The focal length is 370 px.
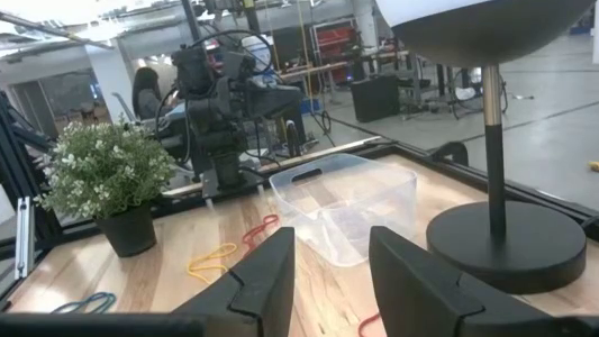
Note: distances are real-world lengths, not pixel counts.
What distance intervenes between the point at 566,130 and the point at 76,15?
15.911 feet

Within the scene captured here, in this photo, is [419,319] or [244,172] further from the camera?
[244,172]

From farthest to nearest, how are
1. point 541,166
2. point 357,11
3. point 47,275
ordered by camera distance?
1. point 357,11
2. point 541,166
3. point 47,275

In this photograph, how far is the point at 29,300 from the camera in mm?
511

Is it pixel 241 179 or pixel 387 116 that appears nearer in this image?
pixel 241 179

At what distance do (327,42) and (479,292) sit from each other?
15.131ft

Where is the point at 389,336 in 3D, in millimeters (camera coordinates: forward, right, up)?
(89, 22, -42)

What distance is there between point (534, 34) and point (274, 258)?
31.9 centimetres

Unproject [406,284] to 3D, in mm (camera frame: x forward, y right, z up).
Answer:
(78, 23, -25)

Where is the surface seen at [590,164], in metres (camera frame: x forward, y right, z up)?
(2.433, 1.948, 0.026)

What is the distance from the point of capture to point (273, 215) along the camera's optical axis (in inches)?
24.71

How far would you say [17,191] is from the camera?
652 mm

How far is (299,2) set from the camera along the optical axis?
425.7 cm

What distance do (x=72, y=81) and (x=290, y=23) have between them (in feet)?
8.225

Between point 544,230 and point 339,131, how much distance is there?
407.7 cm

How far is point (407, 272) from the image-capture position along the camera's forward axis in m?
0.078

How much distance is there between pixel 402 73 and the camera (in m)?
4.775

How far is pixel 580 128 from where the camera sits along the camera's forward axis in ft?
10.089

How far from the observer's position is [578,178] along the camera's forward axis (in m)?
2.316

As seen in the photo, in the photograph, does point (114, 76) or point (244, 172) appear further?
point (114, 76)

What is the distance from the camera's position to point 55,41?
384.1 cm

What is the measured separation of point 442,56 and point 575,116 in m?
3.924

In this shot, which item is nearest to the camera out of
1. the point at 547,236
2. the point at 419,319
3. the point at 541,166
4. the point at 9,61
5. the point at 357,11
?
the point at 419,319
